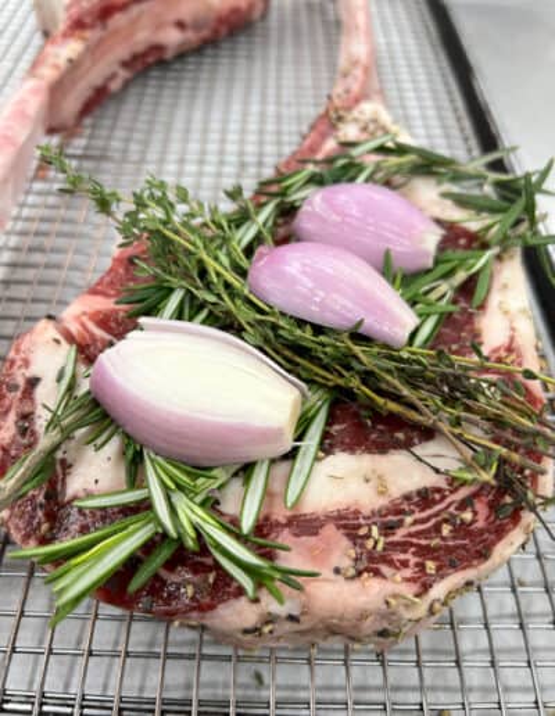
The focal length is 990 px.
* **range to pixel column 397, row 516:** 26.6 cm
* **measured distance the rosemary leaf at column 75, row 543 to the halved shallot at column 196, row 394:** 4.8 cm
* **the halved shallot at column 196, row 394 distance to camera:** 25.6 cm
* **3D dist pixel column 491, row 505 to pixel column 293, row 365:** 6.6 cm
